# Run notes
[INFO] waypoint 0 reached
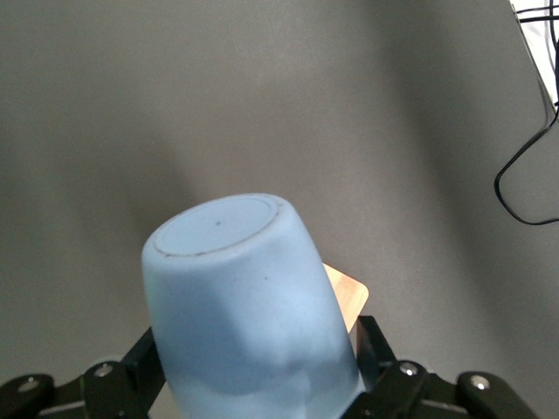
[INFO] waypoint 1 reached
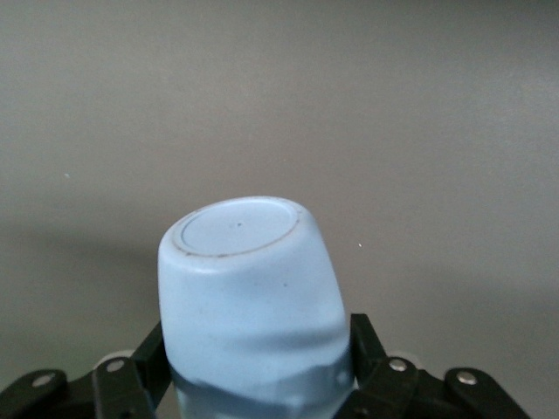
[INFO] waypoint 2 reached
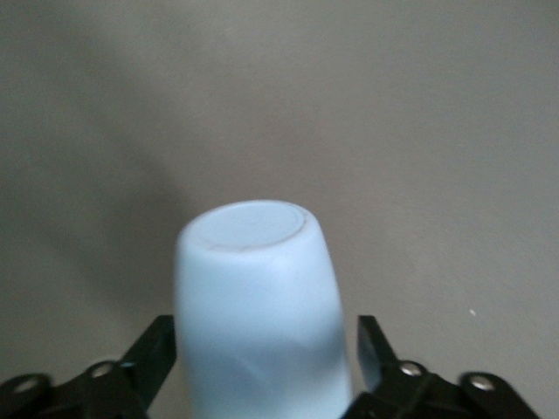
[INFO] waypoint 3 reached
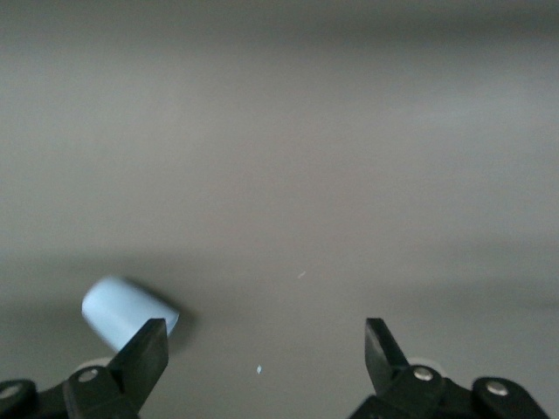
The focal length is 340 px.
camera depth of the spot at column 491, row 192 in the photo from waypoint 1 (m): 0.38
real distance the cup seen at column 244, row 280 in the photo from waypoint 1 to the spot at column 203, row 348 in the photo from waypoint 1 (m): 0.03
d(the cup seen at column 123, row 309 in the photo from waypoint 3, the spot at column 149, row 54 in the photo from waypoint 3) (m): 0.33
